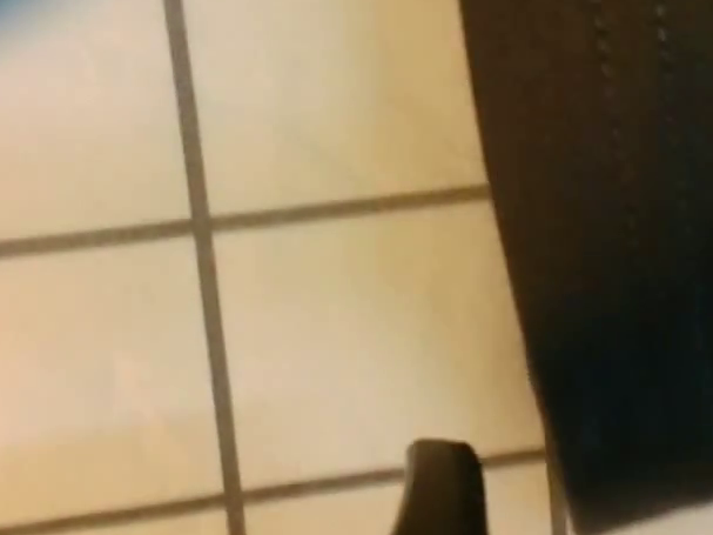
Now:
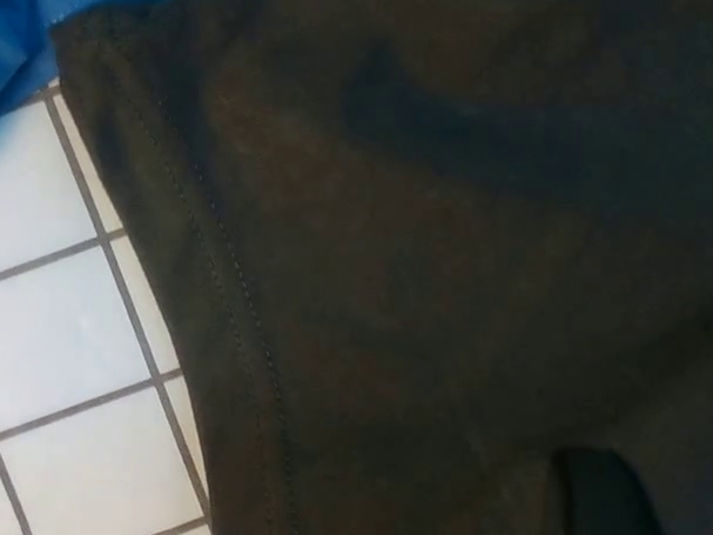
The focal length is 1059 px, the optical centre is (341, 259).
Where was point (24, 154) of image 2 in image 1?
[90, 32]
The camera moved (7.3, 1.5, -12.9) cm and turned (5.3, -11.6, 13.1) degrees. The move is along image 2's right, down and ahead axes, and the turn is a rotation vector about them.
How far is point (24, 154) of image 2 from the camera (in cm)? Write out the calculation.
Match in image 1: (90, 32)
Lens distortion: small
With the camera's turn undone = (90, 32) rotated by (-5.3, 11.6, -13.1) degrees = (277, 173)
Disparity in x = 277 - 24 = 253 px
Pixels from centre = 277 - 341 = -64 px
Depth = (focal length × move right - pixels from centre × move ahead) / disparity = (1059 × 7.3 - (-64) × (-12.9)) / 253 = (7730.7 - 825.6) / 253 = 6905.1 / 253 = 27.3 cm
